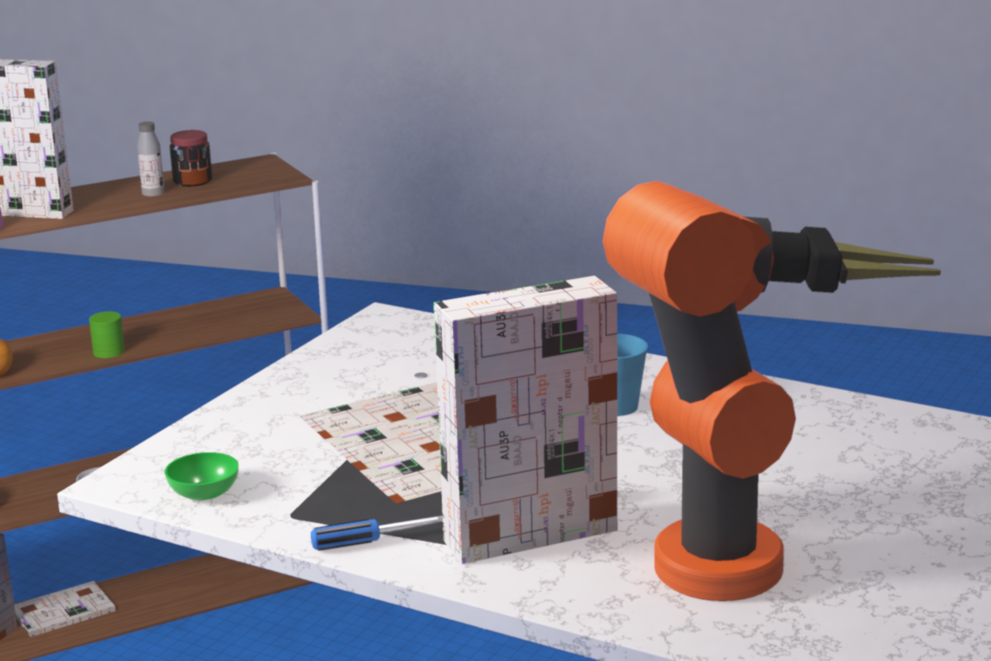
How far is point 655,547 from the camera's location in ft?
6.738

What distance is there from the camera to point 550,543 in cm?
212.5

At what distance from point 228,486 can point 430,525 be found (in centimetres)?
26.6

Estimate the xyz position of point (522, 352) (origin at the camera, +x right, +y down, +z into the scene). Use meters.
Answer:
(0.029, 0.024, 2.024)

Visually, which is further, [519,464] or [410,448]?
[410,448]

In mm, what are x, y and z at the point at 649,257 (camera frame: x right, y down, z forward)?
(153, -73, 1845)

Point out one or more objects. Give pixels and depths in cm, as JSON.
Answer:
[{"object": "screwdriver", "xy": [360, 532], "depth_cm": 212.8}, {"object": "bowl", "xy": [202, 474], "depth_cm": 230.1}]

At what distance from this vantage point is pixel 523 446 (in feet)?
6.782

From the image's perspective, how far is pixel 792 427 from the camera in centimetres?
196.8

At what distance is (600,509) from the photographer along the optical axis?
7.004 feet

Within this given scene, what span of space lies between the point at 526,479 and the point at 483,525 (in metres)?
0.071

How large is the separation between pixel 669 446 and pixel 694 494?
1.193 ft

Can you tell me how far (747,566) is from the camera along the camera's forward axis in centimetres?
200.3

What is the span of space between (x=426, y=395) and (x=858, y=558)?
69.1 cm

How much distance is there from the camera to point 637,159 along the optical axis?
5.213 meters

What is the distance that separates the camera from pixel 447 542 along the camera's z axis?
6.990ft

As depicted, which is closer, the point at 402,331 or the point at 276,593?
the point at 402,331

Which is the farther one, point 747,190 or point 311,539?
point 747,190
